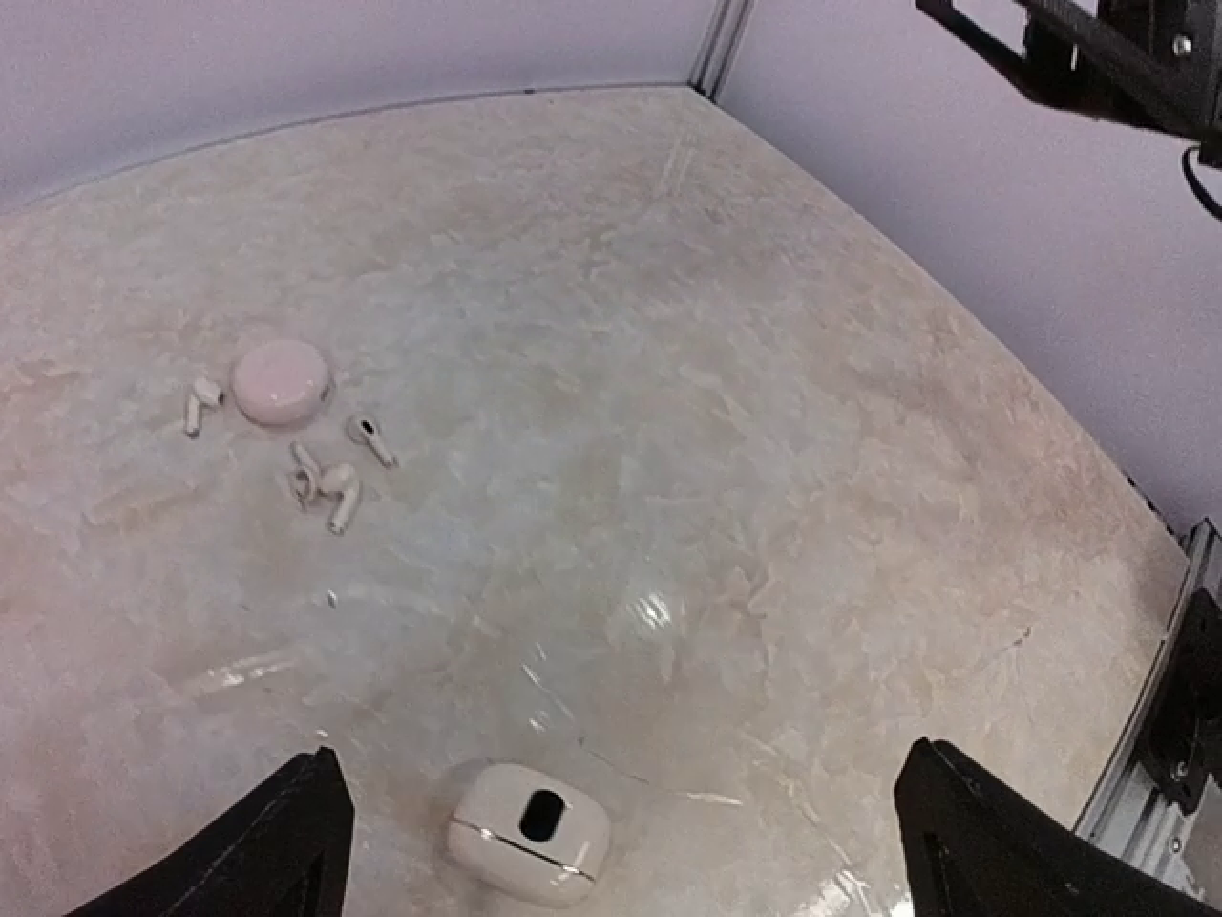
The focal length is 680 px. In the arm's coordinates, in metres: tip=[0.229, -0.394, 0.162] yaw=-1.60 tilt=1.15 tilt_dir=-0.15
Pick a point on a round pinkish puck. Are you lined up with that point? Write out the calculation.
Round pinkish puck: pixel (281, 381)
Spot straight below the gripper: (519, 861)
Error right in the image ≈ -0.126 m
Error up in the image ≈ 0.193 m
Image right, in the arm's axes = (cos(yaw), sin(yaw)) = (cos(-1.60), sin(-1.60)) = (-0.029, -1.000)
Image up, in the arm's axes = (-sin(yaw), cos(yaw)) = (1.000, -0.029)
Move = error right × image right + error up × image up = -0.126 × (-0.029, -1.000) + 0.193 × (1.000, -0.029) = (0.197, 0.120) m
Goal = tip + move = (0.229, -0.394) + (0.197, 0.120) = (0.426, -0.274) m
Length of the move = √(0.197² + 0.120²) = 0.231 m
Lined up (within 0.02 m)? 0.231 ≥ 0.02, so no
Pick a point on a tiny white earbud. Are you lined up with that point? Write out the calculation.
Tiny white earbud: pixel (363, 428)
Spot straight below the gripper: (519, 861)
Error right in the image ≈ -0.083 m
Error up in the image ≈ 0.186 m
Image right, in the arm's axes = (cos(yaw), sin(yaw)) = (cos(-1.60), sin(-1.60)) = (-0.029, -1.000)
Image up, in the arm's axes = (-sin(yaw), cos(yaw)) = (1.000, -0.029)
Move = error right × image right + error up × image up = -0.083 × (-0.029, -1.000) + 0.186 × (1.000, -0.029) = (0.188, 0.078) m
Goal = tip + move = (0.229, -0.394) + (0.188, 0.078) = (0.417, -0.316) m
Length of the move = √(0.188² + 0.078²) = 0.204 m
Lined up (within 0.02 m)? 0.204 ≥ 0.02, so no
